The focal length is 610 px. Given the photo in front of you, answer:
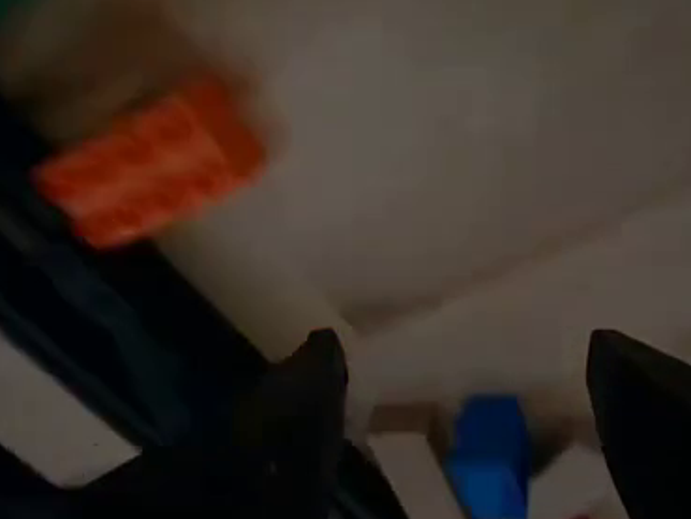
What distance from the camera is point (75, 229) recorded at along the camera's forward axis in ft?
0.712

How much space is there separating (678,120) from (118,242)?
17.5cm

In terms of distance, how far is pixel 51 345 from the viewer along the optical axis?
0.822 feet

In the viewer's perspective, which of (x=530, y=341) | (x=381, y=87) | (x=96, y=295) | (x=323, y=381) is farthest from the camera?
(x=96, y=295)

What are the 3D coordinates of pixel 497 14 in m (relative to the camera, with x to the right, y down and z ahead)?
(0.039, -0.063, 0.151)

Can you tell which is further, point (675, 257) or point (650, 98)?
point (675, 257)

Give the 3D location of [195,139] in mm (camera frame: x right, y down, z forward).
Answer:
(-42, -34, 179)

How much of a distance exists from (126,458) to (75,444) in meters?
0.027

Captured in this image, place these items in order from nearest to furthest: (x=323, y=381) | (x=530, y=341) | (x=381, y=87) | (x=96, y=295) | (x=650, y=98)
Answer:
(x=323, y=381), (x=650, y=98), (x=381, y=87), (x=530, y=341), (x=96, y=295)

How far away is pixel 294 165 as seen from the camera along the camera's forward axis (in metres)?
0.195

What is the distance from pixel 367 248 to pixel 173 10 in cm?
9.2

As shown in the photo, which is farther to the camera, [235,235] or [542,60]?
[235,235]

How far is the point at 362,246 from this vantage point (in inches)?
8.07

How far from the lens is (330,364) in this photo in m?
0.090

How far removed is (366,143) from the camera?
0.601 ft

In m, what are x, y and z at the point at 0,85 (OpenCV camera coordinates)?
(-0.112, -0.057, 0.211)

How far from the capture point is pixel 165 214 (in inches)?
7.68

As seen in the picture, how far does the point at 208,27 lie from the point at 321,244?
0.249 feet

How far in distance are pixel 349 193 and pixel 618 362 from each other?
121 mm

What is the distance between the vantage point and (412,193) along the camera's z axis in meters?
0.188

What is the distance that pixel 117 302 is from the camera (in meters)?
0.227

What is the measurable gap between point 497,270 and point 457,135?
0.048 metres

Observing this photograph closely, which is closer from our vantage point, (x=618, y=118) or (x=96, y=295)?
(x=618, y=118)
